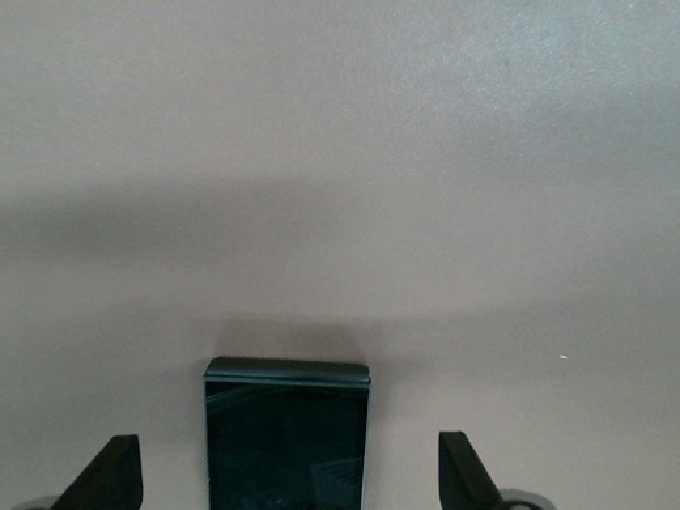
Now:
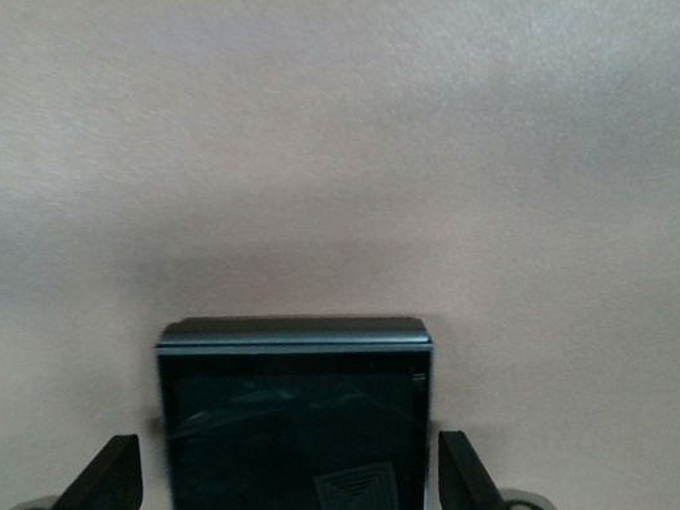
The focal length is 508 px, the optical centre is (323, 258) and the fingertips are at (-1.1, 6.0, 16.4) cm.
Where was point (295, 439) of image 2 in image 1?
[286, 435]
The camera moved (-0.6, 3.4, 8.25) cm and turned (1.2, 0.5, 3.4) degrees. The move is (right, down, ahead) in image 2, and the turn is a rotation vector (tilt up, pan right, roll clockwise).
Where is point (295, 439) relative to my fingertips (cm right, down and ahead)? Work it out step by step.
Match in image 1: (286, 435)
Lens distortion: small, but the parallax is too slight for a reliable depth
Depth ~ 13.3 cm
Right of the camera = (x - centre x) * depth / focal length = (295 - 323) * 13.3 / 508 = -0.7 cm
Down from the camera = (y - centre y) * depth / focal length = (439 - 258) * 13.3 / 508 = 4.7 cm
Offset = (right, down, depth) - fingertips = (-0.7, 4.7, 13.3) - (-1.1, 6.0, 16.4) = (0.4, -1.3, -3.1) cm
Would closing now pinch that exact spot? maybe
